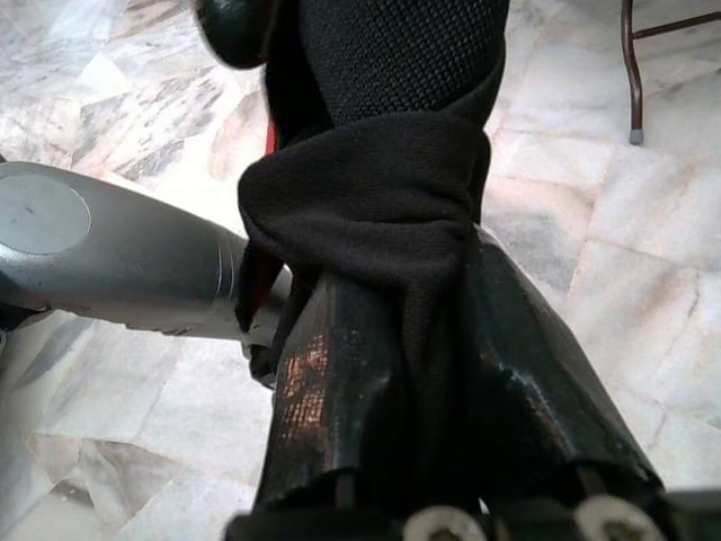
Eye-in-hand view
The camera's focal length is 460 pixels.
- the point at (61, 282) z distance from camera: 22.1 cm
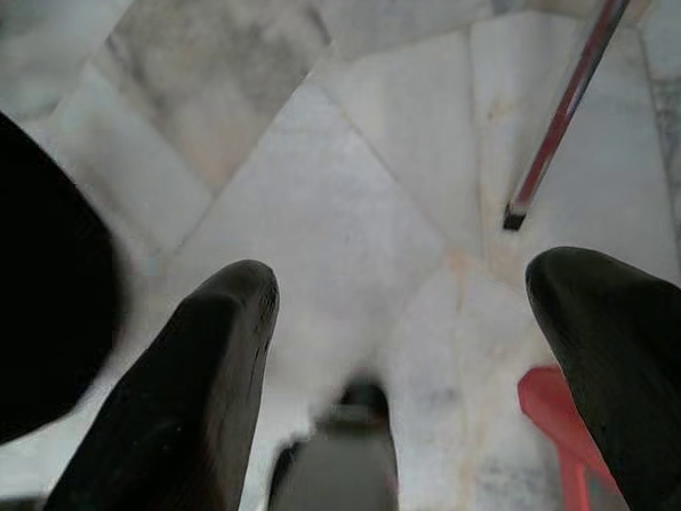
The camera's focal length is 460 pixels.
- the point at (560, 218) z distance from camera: 61.8 cm
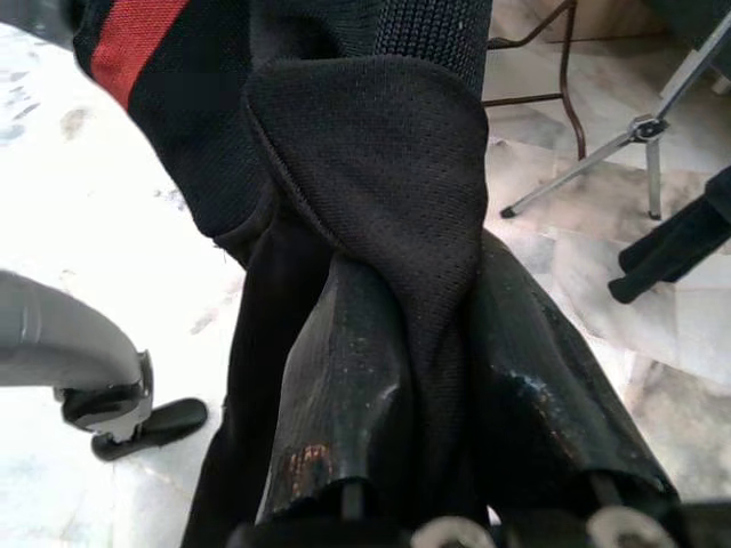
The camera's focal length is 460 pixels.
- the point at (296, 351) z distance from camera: 6.1 cm
